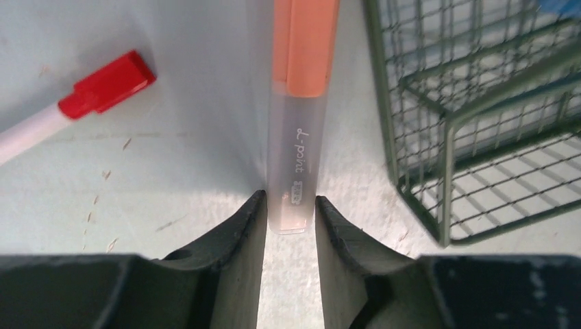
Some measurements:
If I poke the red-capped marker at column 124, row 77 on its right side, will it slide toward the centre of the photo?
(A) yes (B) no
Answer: B
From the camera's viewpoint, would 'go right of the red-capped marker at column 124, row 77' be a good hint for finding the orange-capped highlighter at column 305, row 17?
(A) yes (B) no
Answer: A
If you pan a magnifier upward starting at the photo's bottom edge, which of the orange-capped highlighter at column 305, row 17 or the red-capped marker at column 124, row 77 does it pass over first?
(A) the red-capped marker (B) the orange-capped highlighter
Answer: A
